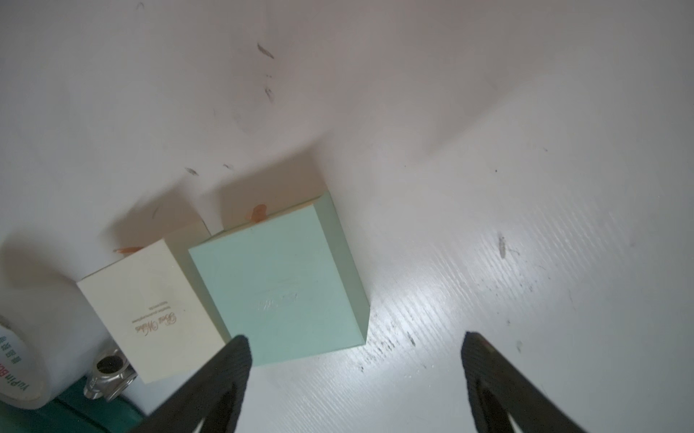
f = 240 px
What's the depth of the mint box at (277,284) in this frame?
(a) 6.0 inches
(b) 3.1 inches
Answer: a
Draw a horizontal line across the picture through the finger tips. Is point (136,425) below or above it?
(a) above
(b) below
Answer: b
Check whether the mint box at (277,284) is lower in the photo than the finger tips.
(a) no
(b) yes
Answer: a
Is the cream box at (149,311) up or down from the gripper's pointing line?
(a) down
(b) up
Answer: a
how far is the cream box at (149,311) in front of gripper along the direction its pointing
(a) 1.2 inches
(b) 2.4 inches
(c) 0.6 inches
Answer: b
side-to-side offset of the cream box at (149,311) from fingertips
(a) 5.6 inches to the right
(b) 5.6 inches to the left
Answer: b
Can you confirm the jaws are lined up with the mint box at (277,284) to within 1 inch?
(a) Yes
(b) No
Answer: b
